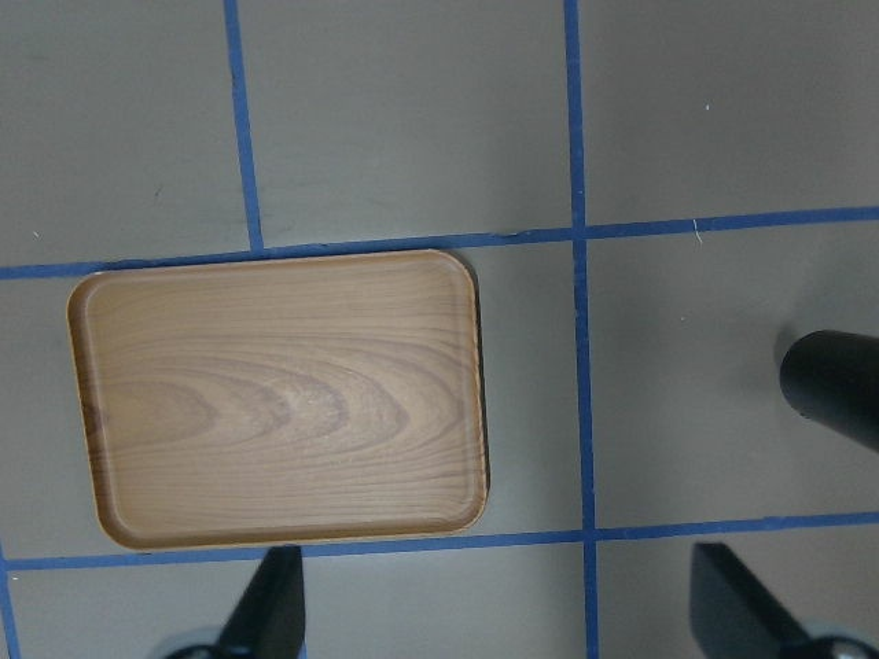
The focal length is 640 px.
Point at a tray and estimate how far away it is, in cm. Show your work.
Position in the image: (272, 401)
Opposite edges: (82, 415), (480, 389)
Apparent span = sqrt((480 - 82)**2 + (415 - 389)**2) = 399 px
Real span ~ 31.3 cm
Depth = focal length * real span / apparent span = 640 * 31.3 / 399 = 50.2 cm
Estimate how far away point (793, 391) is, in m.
0.457
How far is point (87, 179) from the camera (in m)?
0.477
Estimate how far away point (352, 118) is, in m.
0.468
